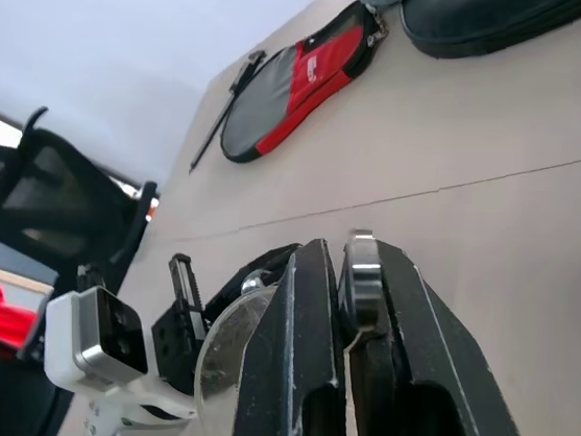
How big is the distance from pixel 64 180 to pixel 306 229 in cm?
86.1

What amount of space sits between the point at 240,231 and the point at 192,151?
1.043 ft

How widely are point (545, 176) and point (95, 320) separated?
9.47 inches

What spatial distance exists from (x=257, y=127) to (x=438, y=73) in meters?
0.235

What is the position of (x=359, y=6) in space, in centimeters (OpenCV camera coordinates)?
(7.0, -21.5, 41.3)

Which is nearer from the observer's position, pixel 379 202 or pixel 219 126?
pixel 379 202

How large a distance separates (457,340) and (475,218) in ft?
0.629

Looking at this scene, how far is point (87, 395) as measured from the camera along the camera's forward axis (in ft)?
0.686

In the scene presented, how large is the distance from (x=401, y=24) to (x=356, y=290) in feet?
1.268

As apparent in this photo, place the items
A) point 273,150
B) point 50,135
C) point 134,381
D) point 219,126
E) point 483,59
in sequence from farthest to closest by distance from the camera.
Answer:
1. point 50,135
2. point 219,126
3. point 273,150
4. point 483,59
5. point 134,381

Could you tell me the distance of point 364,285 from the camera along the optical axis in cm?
6.5

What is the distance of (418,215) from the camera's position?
0.268 m

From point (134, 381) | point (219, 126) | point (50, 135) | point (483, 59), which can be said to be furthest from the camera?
point (50, 135)

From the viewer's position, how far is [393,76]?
364mm

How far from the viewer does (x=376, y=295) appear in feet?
0.213

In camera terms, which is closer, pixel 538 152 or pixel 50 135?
pixel 538 152

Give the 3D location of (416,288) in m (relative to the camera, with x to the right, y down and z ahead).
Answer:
(0.023, 0.013, 0.073)

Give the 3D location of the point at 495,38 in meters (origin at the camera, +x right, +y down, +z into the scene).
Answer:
(0.136, -0.120, 0.267)

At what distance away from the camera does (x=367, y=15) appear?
39.5cm

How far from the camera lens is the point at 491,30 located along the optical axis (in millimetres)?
265

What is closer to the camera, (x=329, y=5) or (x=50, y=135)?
(x=329, y=5)

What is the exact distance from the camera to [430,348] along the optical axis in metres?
0.061

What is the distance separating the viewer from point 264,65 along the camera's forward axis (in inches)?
22.51
